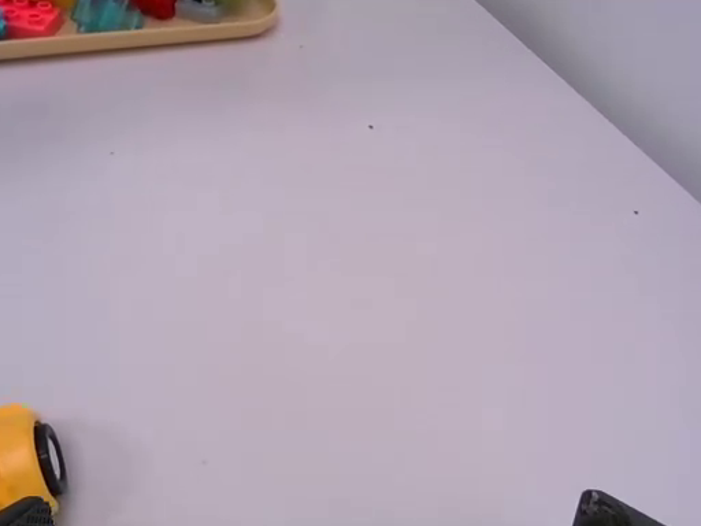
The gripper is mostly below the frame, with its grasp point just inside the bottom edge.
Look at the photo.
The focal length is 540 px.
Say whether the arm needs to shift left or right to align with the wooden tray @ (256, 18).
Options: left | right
left
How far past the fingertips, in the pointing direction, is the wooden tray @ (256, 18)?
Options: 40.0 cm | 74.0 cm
40.0 cm
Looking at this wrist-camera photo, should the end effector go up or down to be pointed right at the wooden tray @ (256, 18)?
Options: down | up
up
